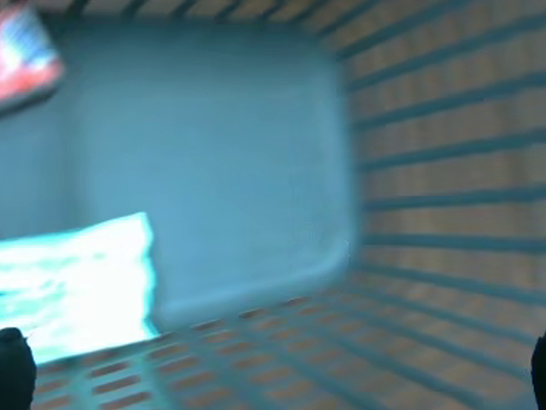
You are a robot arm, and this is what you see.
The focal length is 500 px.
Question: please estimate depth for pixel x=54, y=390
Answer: Pixel x=54, y=390 appears at a camera distance of 27.8 centimetres.

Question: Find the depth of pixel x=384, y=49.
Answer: Pixel x=384, y=49 lies at roughly 38.3 centimetres from the camera.

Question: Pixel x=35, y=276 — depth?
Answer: In this image, the depth of pixel x=35, y=276 is roughly 31.1 centimetres.

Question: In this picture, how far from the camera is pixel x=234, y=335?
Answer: Pixel x=234, y=335 sits 33.5 centimetres from the camera.

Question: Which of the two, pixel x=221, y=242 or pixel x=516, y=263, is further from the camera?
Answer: Measured from the camera, the farther of pixel x=221, y=242 and pixel x=516, y=263 is pixel x=221, y=242.

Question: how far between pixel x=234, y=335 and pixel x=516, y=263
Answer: Between pixel x=234, y=335 and pixel x=516, y=263, the distance is 18.8 centimetres.

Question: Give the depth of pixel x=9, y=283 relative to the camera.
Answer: Seen from the camera, pixel x=9, y=283 lies at a depth of 30.5 centimetres.

